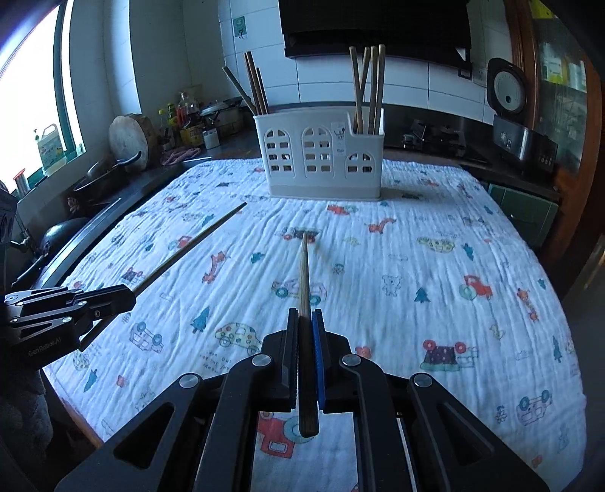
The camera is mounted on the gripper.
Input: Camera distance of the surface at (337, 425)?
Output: 125 mm.
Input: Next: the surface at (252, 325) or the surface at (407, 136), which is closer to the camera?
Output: The surface at (252, 325).
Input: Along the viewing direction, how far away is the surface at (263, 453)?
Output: 113 mm.
